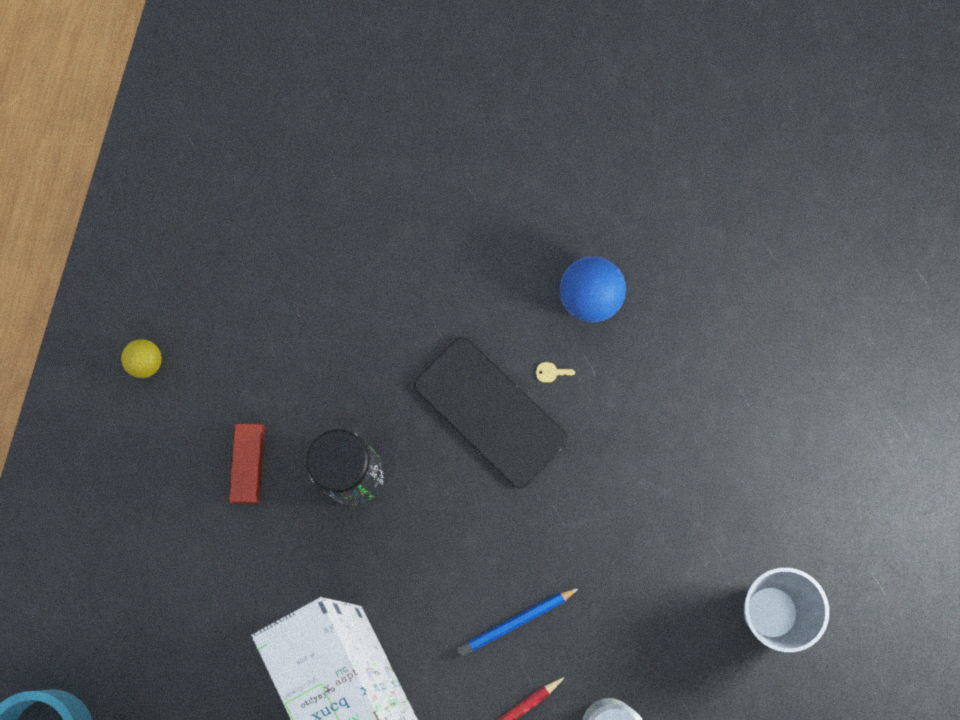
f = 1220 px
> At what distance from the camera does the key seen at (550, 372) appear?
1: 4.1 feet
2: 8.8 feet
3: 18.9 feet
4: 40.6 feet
1
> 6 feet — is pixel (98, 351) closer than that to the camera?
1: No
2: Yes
2
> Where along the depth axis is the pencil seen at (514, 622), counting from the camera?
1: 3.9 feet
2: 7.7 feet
1
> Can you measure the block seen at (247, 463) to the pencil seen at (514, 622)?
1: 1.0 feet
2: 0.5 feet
1
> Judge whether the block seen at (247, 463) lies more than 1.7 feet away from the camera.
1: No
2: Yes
2
